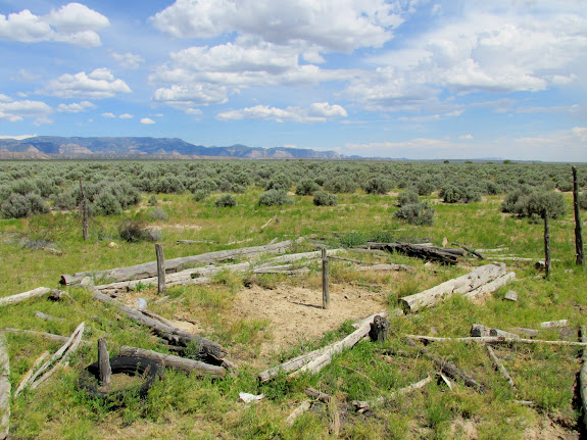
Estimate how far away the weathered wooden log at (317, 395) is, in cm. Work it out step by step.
Edge pixels: (304, 390), (329, 400)
Physical size ~ 37.4 cm
Size in pixels = sqrt((329 - 304)**2 + (400 - 390)**2) = 27 px
Focal length ~ 390 px
Distance = focal length * physical size / size in pixels = 390 * 37.4 / 27 = 540.2 cm
